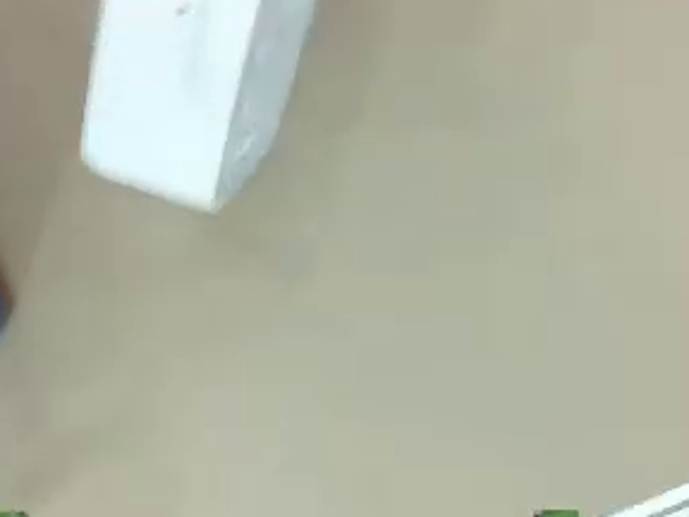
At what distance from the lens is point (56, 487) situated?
1.570 feet

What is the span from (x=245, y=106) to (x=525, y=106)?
9.9 cm

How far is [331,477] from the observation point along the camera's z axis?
0.41 meters

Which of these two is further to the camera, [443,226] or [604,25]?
[443,226]

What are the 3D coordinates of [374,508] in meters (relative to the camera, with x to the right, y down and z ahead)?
(0.014, 0.121, 0.410)

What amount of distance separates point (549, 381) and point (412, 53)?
0.471 ft

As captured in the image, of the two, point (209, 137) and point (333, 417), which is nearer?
point (209, 137)

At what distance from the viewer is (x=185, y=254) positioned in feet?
1.20

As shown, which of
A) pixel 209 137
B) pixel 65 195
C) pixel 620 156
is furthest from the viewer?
pixel 65 195

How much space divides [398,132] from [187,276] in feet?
0.39

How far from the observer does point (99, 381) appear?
42.3 centimetres

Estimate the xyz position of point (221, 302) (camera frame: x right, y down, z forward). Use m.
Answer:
(-0.054, 0.019, 0.374)

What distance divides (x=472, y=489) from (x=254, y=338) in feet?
0.40

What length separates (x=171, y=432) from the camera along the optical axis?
0.42m

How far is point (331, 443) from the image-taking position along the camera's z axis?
396 mm

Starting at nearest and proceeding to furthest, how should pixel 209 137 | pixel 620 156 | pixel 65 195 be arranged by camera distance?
pixel 209 137, pixel 620 156, pixel 65 195

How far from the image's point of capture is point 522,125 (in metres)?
0.30

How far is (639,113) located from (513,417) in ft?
0.47

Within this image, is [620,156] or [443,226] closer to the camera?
[620,156]

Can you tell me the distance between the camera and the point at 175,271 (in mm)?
373

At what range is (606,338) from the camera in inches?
12.86

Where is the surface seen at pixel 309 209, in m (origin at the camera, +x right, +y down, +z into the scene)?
(-0.014, -0.019, 0.338)
